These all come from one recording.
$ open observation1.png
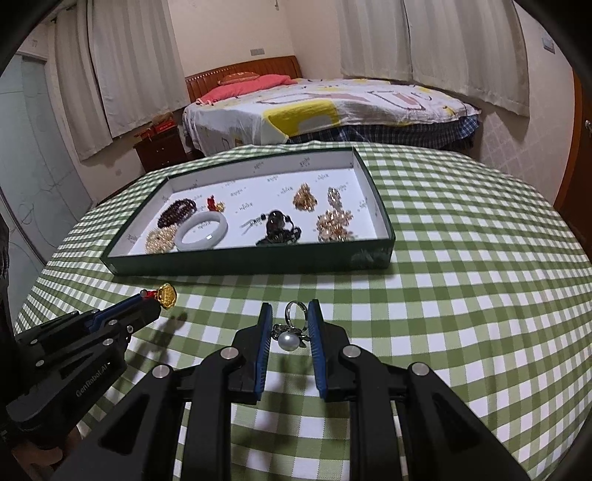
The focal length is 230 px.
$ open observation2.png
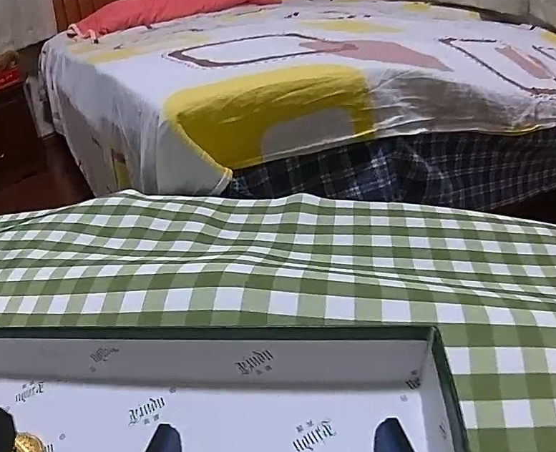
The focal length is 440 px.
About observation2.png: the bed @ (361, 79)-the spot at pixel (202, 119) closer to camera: the spot at pixel (202, 119)
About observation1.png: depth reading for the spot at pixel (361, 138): 61.9 cm
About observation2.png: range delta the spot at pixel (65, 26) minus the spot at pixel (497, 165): 129.7 cm
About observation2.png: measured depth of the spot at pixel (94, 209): 37.0 cm
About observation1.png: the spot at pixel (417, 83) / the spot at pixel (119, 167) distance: 291.5 cm
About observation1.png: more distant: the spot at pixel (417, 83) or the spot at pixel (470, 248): the spot at pixel (417, 83)
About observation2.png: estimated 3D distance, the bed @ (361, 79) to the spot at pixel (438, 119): 13.4 cm
